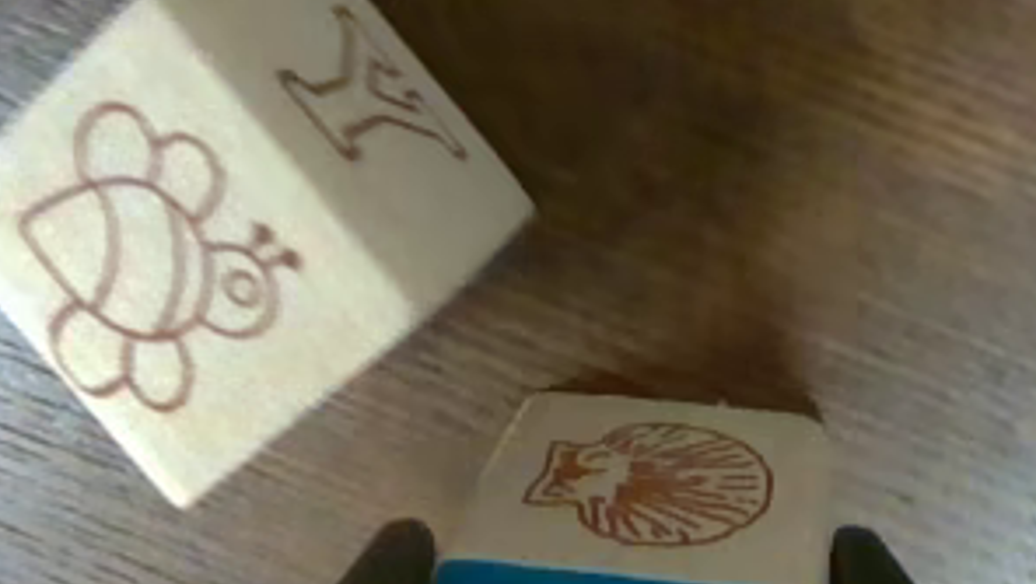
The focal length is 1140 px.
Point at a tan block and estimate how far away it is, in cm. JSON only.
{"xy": [239, 197], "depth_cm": 8.0}
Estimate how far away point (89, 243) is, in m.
0.08
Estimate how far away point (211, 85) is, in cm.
7.9
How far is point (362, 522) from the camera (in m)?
0.12
